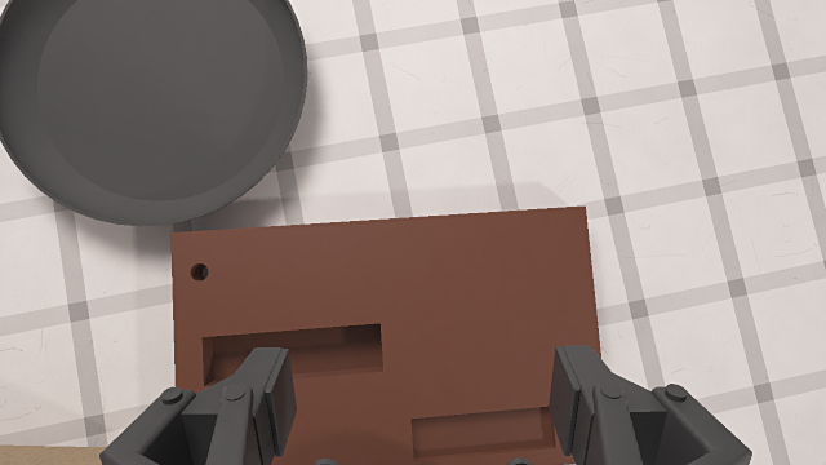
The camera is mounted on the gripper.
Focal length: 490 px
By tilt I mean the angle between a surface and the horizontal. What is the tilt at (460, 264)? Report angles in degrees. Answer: 0
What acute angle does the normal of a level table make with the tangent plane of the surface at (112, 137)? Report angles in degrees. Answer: 90
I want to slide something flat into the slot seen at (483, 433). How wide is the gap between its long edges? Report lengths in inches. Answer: 0.7
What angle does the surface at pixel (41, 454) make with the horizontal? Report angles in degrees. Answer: 90
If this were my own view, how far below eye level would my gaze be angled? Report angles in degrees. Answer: 84
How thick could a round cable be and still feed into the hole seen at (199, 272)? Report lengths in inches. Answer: 0.3
